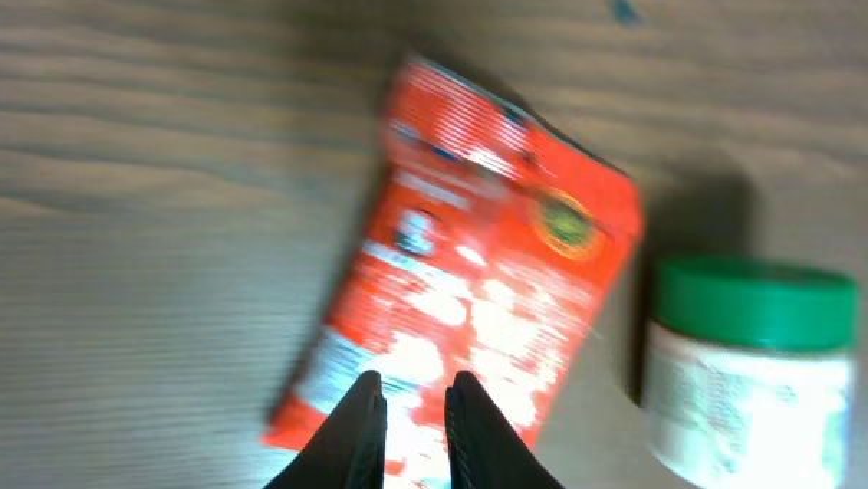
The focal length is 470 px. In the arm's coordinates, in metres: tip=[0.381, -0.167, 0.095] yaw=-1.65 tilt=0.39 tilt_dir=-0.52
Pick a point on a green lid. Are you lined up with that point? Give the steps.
Green lid: pixel (735, 301)
Going straight down, the gripper lands at: (371, 300)
Offset right in the image ~ 0.126 m
Offset up in the image ~ 0.002 m
Image right, in the arm's axes = (cos(yaw), sin(yaw)) = (cos(-1.65), sin(-1.65)) = (-0.079, -0.997)
Image up, in the arm's axes = (-sin(yaw), cos(yaw)) = (0.997, -0.079)
Move = offset right * image right + offset up * image up = 0.126 * (-0.079, -0.997) + 0.002 * (0.997, -0.079) = (-0.008, -0.126) m
Target = tip + move = (0.381, -0.167) + (-0.008, -0.126) = (0.373, -0.293) m
Length of the move = sqrt((-0.008)**2 + (-0.126)**2) = 0.126 m
Lined up (within 0.02 m)? 0.126 >= 0.02, so no
